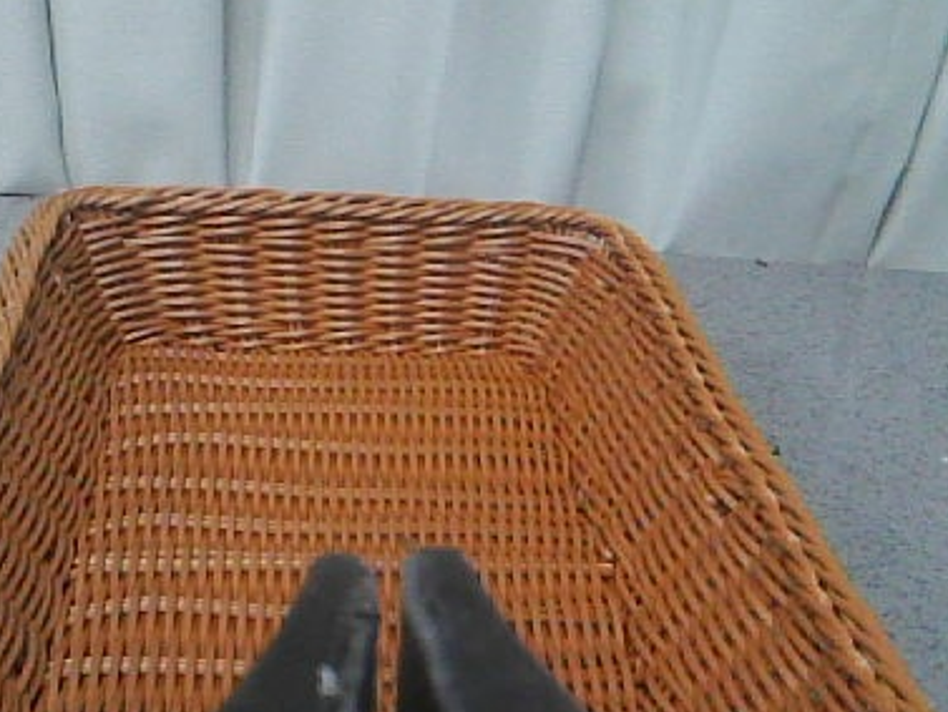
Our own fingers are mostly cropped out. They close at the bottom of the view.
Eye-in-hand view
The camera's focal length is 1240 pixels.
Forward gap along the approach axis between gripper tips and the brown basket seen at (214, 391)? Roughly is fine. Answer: Approx. 34 centimetres.
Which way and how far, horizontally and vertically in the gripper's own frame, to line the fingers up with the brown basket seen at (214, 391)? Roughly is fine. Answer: 6 centimetres left, then 11 centimetres down.
